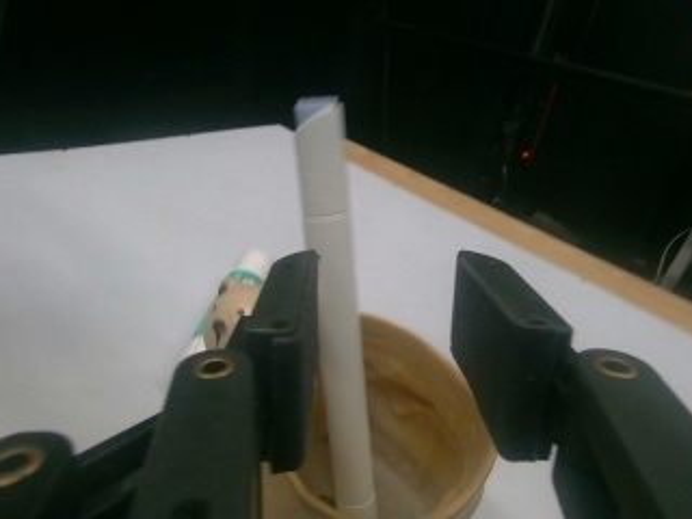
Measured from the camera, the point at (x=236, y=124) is 1.3 meters away.
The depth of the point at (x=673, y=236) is 1.5 meters.
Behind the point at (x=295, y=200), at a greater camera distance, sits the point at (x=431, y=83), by 1.0 meters.
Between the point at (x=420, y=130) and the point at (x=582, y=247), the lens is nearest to the point at (x=420, y=130).
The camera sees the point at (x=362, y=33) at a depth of 1.3 meters.
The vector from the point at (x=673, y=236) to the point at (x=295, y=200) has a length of 1.6 meters.
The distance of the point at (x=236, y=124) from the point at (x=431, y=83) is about 0.6 meters.
